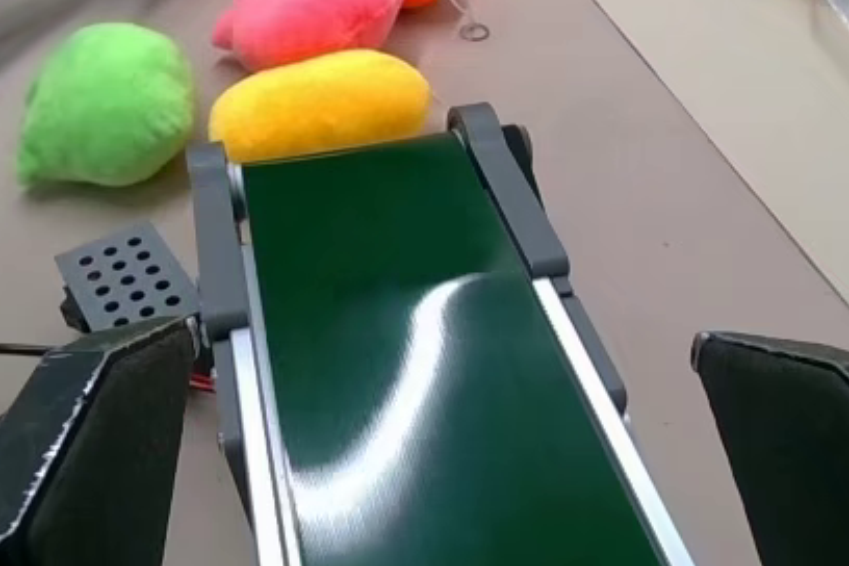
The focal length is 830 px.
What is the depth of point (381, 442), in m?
0.208
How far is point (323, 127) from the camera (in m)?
0.354
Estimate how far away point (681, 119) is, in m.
0.412
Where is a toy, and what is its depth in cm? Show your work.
Position in the image: (111, 103)
Opposite edges: (27, 102), (191, 106)
Span in the image = √((191 - 27)² + (106 - 102)²) = 164 px
Actual span ≈ 7.5 cm
Depth = focal length × actual span / span in the image = 830 × 7.5 / 164 = 38.0 cm
